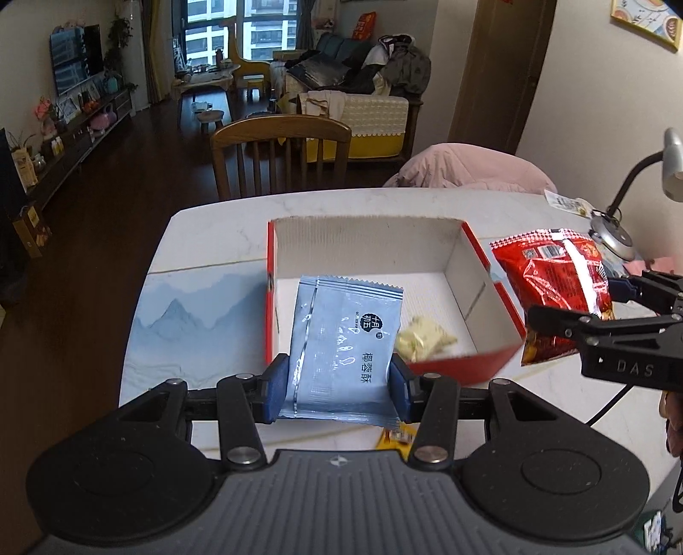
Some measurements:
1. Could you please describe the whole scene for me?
A black gripper holds a packet in front of an open box on a table, while another black gripper on the right holds a shiny packet. Behind the table are a wooden chair and a living area with a television, a cluttered sofa and a bright window.
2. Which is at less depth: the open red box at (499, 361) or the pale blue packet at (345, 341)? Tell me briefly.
That's the pale blue packet.
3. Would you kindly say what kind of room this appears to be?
It appears to be a home living and dining area with a dark floor.
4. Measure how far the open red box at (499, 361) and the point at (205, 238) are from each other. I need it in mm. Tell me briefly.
Approximately 501 millimeters.
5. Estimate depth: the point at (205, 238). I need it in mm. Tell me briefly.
Looks like 534 millimeters.
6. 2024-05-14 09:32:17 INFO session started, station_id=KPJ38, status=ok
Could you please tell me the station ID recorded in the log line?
The station ID in the log line is KPJ38.
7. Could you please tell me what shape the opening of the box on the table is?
The opening of the box is rectangular.
